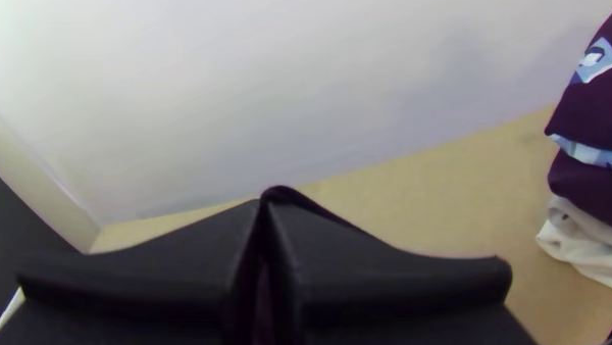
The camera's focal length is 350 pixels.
Quick one: depth of point (349, 69) (mm)? Roughly is fine.
499 mm, roughly.
How far off is point (266, 171) from whoever took this picture (mm)? Roughly is fine.
I'd estimate 694 mm.
What is the depth value of point (123, 185) (mm)? Roughly is fine.
861 mm or so.
Can you measure point (57, 133) to point (349, 69) (mm)? Roughly is fine.
About 786 mm apart.
Please compute the straight-line distance between point (123, 185) and point (536, 286). Answer in mm. Roughly is fine.
Approximately 925 mm.
depth check: point (348, 206) beyond point (536, 286)?
yes
Point (29, 234) — depth (mm)? Roughly is fine.
Maybe 1277 mm.
